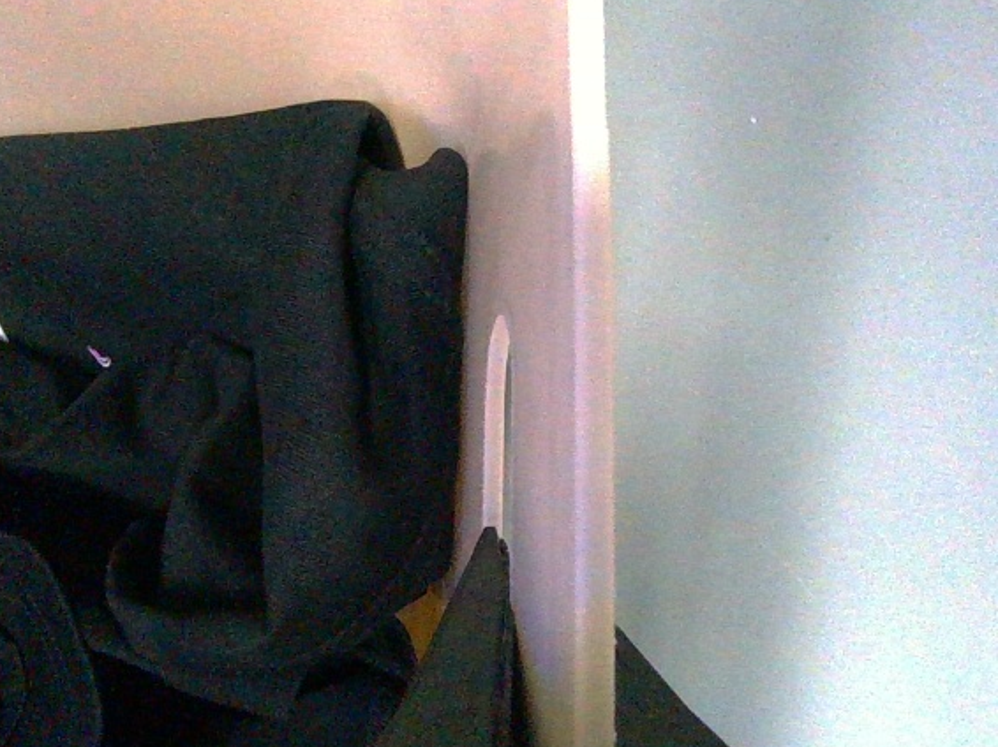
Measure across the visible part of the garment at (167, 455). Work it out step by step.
True size ~ 14.1 cm
Edges: (167, 125), (167, 684)
Apparent size = 684 - 125 = 559 px
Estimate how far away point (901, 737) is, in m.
0.322
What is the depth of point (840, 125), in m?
0.369
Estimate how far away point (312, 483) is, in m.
0.129
